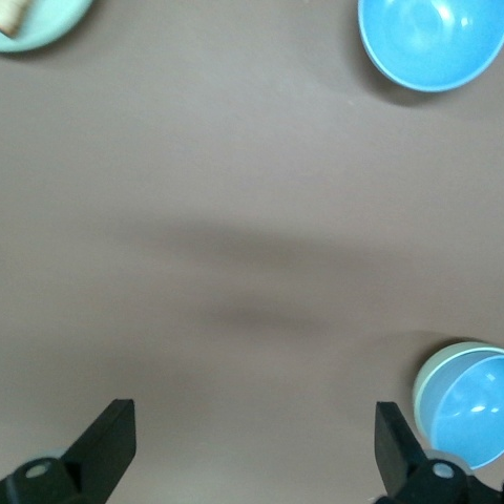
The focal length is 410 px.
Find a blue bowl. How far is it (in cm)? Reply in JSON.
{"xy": [429, 44], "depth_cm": 39.3}
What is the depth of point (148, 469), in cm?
50.3
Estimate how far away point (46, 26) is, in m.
0.375
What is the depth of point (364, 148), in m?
0.423
